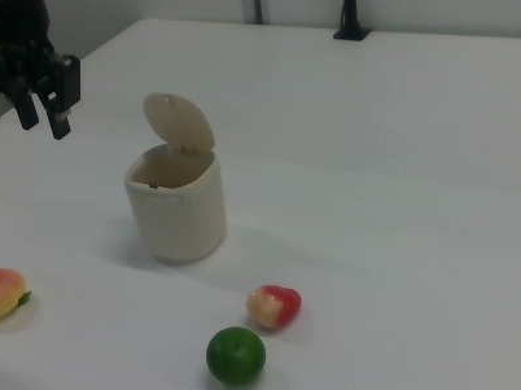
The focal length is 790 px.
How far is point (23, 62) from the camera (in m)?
0.814
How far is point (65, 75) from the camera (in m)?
0.804
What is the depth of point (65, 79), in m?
0.807
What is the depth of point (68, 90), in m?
0.820
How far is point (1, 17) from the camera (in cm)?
76.9
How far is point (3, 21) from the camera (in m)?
0.772
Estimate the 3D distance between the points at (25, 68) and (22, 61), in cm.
0.7
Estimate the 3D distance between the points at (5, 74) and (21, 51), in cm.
4.3
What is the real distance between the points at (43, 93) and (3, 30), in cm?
8.3
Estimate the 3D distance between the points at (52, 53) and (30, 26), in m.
0.037
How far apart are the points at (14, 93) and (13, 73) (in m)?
0.033
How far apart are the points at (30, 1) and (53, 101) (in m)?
0.112
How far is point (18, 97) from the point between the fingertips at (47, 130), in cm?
4.7
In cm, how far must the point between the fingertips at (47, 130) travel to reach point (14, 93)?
5.4
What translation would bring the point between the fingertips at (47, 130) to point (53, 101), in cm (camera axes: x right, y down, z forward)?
2.0, -2.6, -5.2
